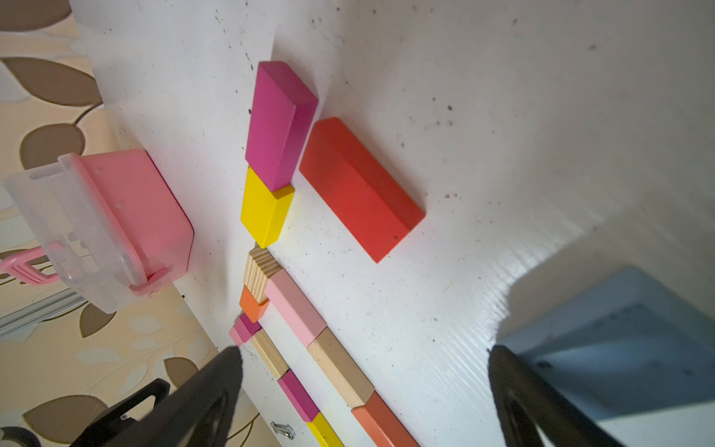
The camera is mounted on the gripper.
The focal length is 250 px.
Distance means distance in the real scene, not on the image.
The distance separating the point at (456,256) and the point at (563,21) is roughly 76 mm.
The distance from the camera to the point at (456,256) is 106 mm.
In this image, the depth of the point at (563,21) is roughly 63 mm.
The image puts the point at (129,279) at a depth of 345 mm.
When the point at (267,311) and the point at (569,97) are compared by distance to the camera, the closer is the point at (569,97).
The distance between the lens and the point at (591,362) is 76 mm.
